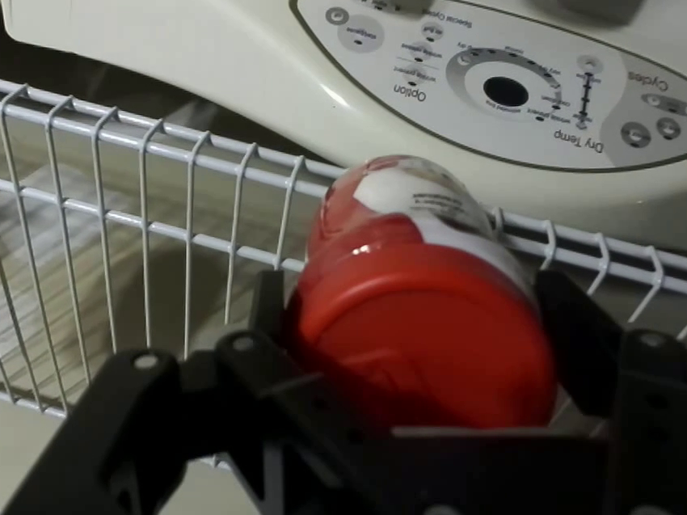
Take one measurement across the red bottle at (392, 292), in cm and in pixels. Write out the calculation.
Physical size ≈ 5.4 cm
Endpoints: (294, 292), (531, 292)
Size in the image = 531 - 294 = 237 px
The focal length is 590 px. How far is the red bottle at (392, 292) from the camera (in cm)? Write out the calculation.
Depth = focal length · physical size / size in the image = 590 · 5.4 / 237 = 13.4 cm
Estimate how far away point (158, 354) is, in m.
0.116
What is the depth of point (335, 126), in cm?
44.8
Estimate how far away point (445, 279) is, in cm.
12.5
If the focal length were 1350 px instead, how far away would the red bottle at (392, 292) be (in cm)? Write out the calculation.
Depth = focal length · physical size / size in the image = 1350 · 5.4 / 237 = 30.8 cm
